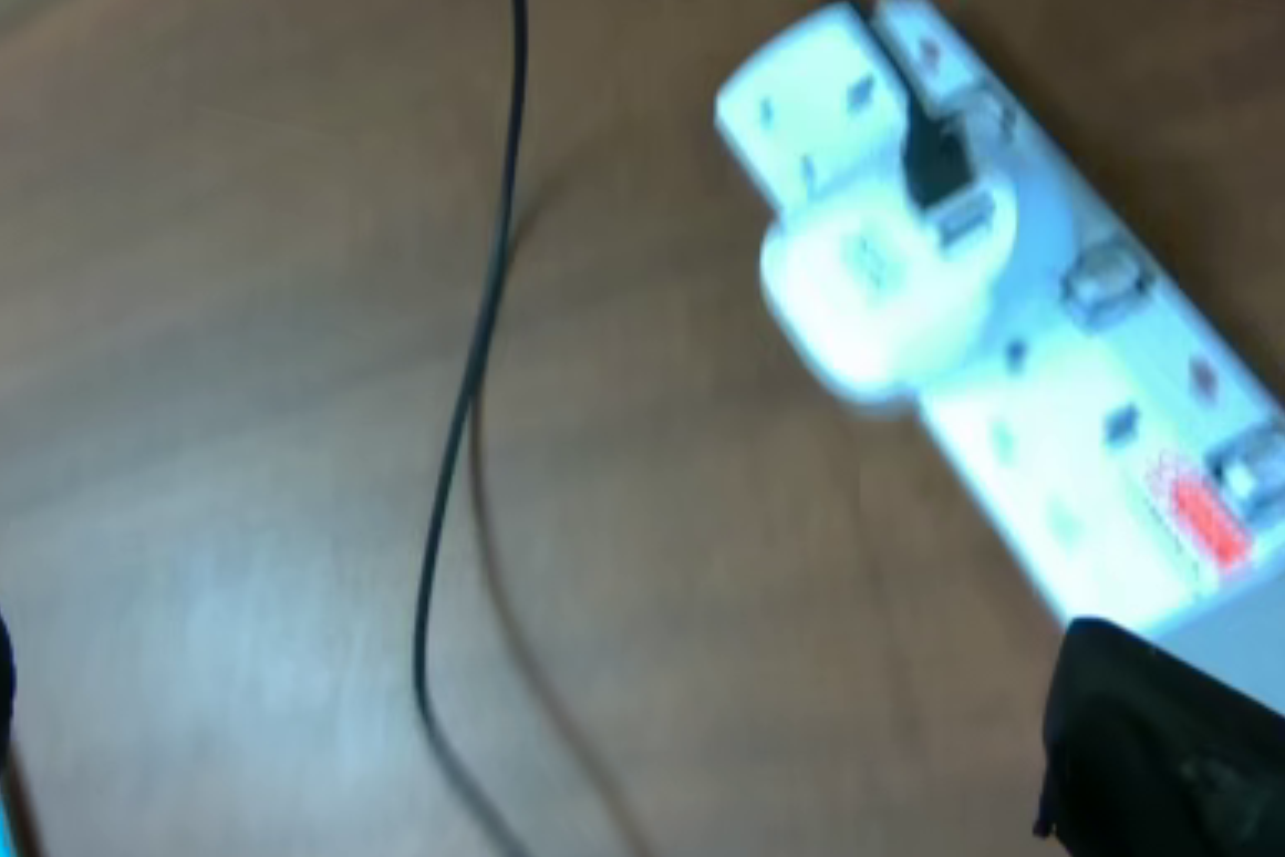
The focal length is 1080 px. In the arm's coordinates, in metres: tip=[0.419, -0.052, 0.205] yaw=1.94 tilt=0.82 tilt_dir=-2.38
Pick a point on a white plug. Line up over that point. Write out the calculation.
White plug: pixel (884, 274)
Spot straight below the gripper: (843, 636)
Gap right in the image: about 0.023 m
Gap up in the image: about 0.079 m
Image right, in the arm's axes = (cos(yaw), sin(yaw)) = (cos(1.94), sin(1.94)) = (-0.361, 0.933)
Image up, in the arm's axes = (-sin(yaw), cos(yaw)) = (-0.933, -0.361)
Move = gap right * image right + gap up * image up = 0.023 * (-0.361, 0.933) + 0.079 * (-0.933, -0.361) = (-0.082, -0.007) m
Goal = tip + move = (0.419, -0.052) + (-0.082, -0.007) = (0.337, -0.059) m
Length of the move = sqrt((-0.082)^2 + (-0.007)^2) = 0.082 m
Lined up already (within 0.02 m)? 0.082 >= 0.02, so no
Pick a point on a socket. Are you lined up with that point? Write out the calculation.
Socket: pixel (1067, 383)
Spot straight below the gripper: (843, 636)
Gap right in the image: about 0.059 m
Gap up in the image: about 0.056 m
Image right, in the arm's axes = (cos(yaw), sin(yaw)) = (cos(1.94), sin(1.94)) = (-0.361, 0.933)
Image up, in the arm's axes = (-sin(yaw), cos(yaw)) = (-0.933, -0.361)
Move = gap right * image right + gap up * image up = 0.059 * (-0.361, 0.933) + 0.056 * (-0.933, -0.361) = (-0.074, 0.035) m
Goal = tip + move = (0.419, -0.052) + (-0.074, 0.035) = (0.345, -0.017) m
Length of the move = sqrt((-0.074)^2 + 0.035^2) = 0.082 m
Lined up (within 0.02 m)? 0.082 >= 0.02, so no
